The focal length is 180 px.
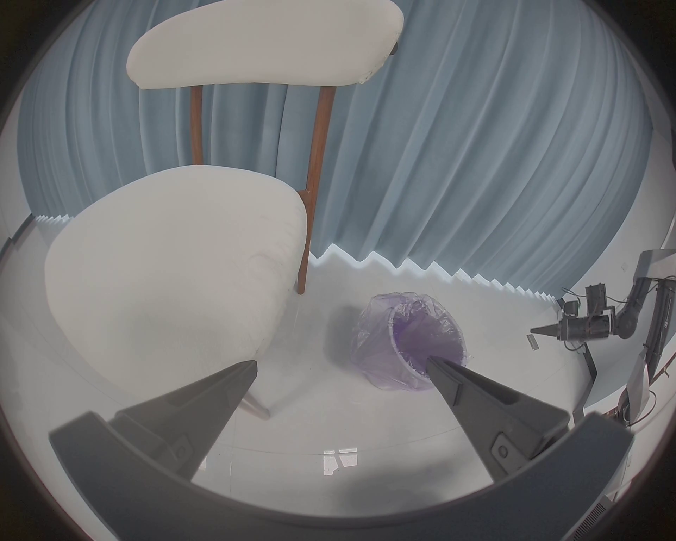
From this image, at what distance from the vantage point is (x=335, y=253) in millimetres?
876

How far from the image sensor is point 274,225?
0.762 ft

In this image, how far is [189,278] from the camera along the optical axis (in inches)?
5.58

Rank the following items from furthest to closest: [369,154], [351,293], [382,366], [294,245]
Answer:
[351,293], [369,154], [382,366], [294,245]

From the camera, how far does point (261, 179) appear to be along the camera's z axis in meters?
0.300

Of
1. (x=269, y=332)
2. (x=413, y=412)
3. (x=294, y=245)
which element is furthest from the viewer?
(x=413, y=412)

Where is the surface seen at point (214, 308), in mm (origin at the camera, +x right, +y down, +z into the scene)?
(-105, 32, 135)

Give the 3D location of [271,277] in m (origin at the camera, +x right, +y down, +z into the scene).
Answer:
(-0.067, 0.007, 0.178)

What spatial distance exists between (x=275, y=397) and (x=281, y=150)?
0.719 metres

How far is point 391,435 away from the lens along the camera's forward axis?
0.399 m

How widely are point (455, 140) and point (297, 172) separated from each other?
0.550m

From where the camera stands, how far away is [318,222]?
682 millimetres

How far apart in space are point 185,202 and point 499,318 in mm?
1399

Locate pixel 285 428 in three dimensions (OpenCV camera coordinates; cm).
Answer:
(-13.5, 40.8, 36.9)

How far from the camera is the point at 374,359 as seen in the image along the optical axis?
1.270ft

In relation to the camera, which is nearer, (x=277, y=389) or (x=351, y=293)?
(x=277, y=389)

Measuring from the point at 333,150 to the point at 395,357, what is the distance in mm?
588

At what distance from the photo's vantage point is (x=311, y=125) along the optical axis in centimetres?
43.9

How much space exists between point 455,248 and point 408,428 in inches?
32.89

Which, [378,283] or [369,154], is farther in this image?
[378,283]

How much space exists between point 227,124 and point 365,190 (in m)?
0.530

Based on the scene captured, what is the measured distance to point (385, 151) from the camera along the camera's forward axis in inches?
21.06

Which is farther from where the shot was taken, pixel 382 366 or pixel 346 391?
pixel 346 391
